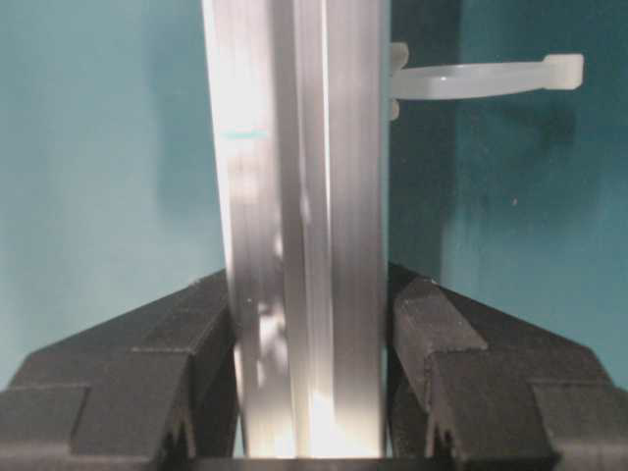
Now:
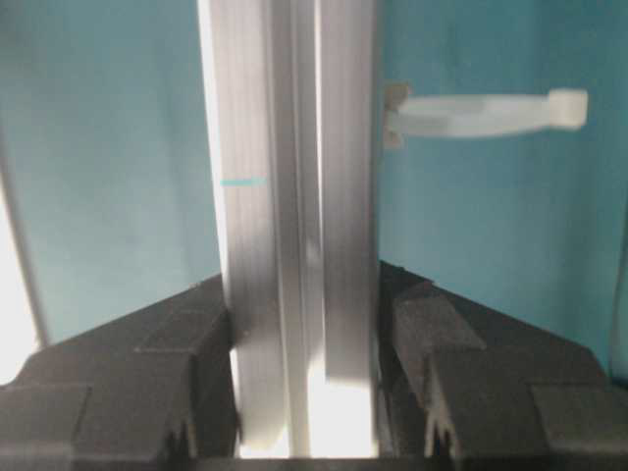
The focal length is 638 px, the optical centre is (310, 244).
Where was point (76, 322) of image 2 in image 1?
out of view
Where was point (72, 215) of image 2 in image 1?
out of view
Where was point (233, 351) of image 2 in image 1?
moved
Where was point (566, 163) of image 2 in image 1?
out of view
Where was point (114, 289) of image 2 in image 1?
out of view
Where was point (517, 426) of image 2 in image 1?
on the gripper
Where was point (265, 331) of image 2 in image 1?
moved
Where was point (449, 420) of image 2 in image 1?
on the gripper
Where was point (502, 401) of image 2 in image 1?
on the gripper
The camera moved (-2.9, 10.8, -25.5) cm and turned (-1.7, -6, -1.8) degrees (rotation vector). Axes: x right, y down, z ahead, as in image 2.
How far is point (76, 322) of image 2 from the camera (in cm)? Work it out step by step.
Match in image 1: out of view, so can't triangulate
Estimated depth ≈ 54.7 cm
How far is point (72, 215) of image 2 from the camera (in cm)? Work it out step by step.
Match in image 1: out of view, so can't triangulate
Estimated depth ≈ 50.4 cm
